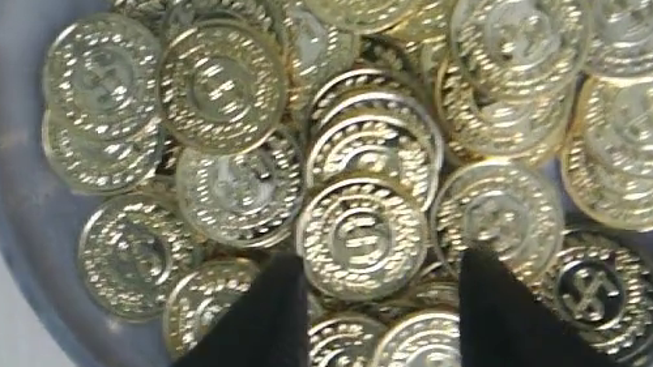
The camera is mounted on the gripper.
The separation between the fingertips and the plate at (x=9, y=161) measures 114 mm.
